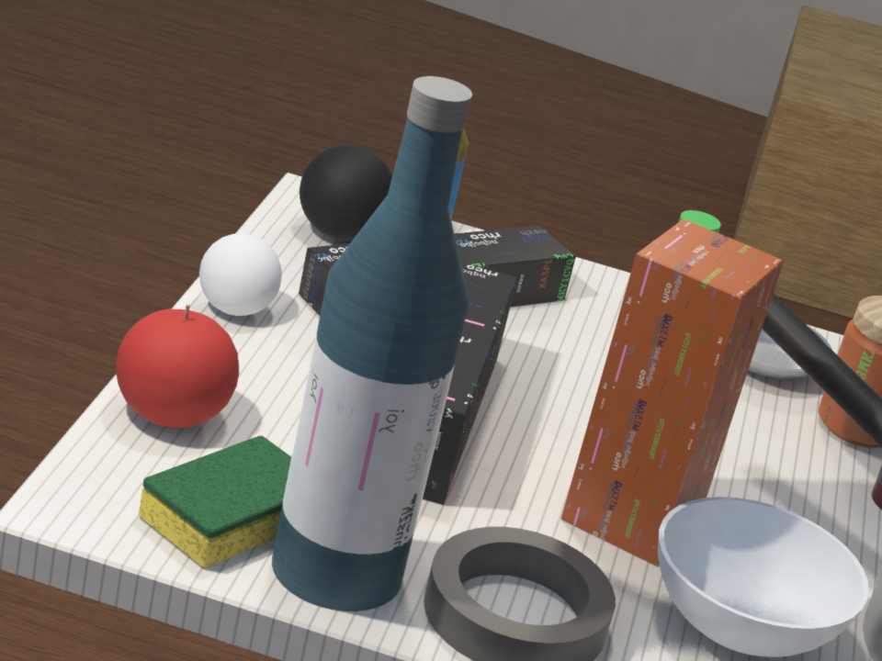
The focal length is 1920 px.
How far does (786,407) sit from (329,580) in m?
0.454

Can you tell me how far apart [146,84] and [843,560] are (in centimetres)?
279.8

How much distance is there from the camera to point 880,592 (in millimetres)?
1134

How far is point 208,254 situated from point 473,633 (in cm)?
38.6

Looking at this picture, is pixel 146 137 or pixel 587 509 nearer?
pixel 587 509

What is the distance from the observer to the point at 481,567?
112.2cm

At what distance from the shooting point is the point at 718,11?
13.923ft

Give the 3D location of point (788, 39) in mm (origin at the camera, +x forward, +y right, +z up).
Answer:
(4206, 761, 636)

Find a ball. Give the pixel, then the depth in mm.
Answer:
(344, 189), 1423 mm

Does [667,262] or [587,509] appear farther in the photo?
[587,509]

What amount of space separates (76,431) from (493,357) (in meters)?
0.290

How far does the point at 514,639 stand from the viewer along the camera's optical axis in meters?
1.041

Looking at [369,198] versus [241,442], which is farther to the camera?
[369,198]

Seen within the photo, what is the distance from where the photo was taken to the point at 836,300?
136.20 inches

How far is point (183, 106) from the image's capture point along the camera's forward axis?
12.112ft

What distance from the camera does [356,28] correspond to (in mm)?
4248

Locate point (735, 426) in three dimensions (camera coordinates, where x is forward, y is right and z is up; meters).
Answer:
(1.342, 0.206, -0.067)

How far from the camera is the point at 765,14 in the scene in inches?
165.53
